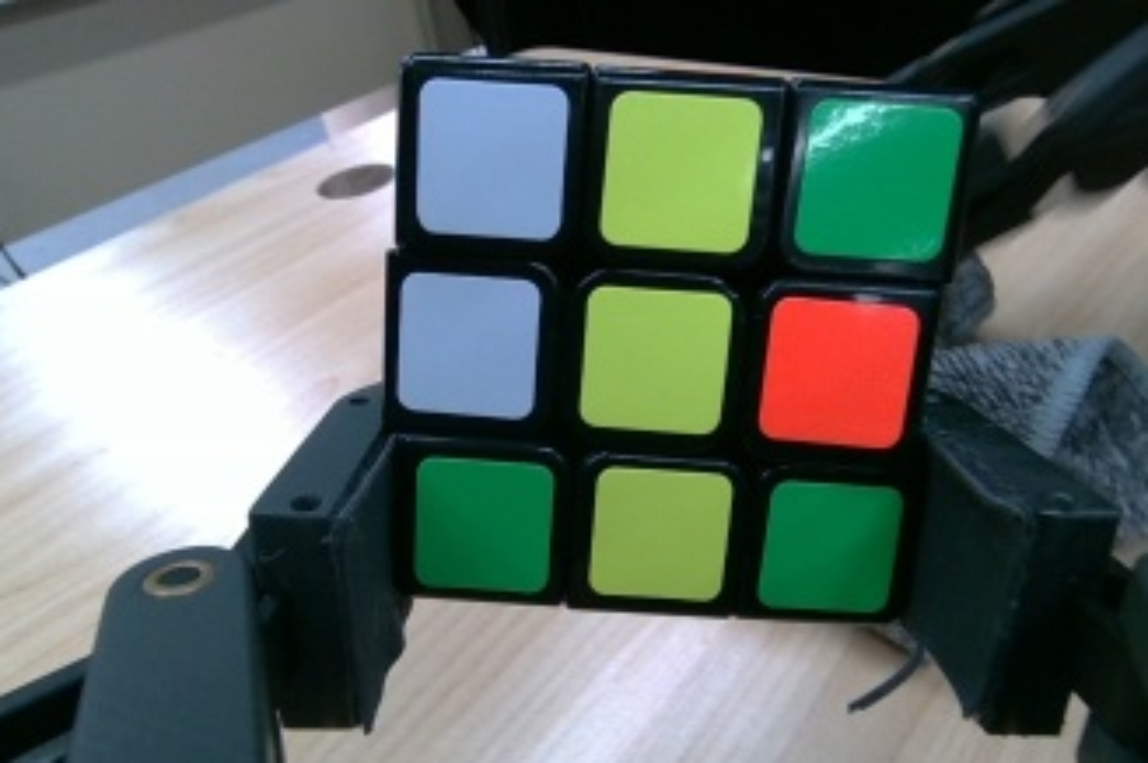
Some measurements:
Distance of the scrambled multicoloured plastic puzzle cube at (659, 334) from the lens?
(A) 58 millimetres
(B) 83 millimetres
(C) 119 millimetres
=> B
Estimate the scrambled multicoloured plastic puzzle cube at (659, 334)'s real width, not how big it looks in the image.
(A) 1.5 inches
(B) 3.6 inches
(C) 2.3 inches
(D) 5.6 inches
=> C
